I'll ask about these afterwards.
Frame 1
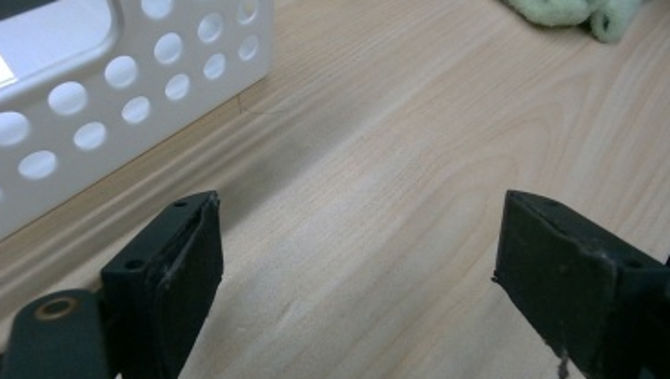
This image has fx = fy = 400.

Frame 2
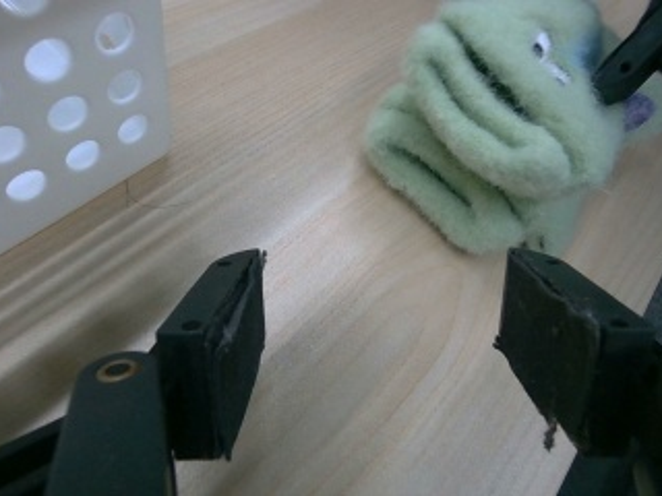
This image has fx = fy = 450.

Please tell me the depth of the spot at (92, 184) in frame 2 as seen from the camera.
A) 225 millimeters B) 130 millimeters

B)

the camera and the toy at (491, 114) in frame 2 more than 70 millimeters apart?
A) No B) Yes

B)

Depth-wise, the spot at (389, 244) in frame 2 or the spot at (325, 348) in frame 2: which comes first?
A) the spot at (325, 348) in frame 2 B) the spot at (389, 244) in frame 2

A)

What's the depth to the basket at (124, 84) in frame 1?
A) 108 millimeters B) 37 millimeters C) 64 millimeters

A)

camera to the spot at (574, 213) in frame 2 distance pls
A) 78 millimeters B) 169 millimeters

B)

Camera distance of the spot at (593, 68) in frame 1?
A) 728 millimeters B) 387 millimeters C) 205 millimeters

C)

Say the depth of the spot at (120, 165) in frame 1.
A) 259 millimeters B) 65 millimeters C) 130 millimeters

C)

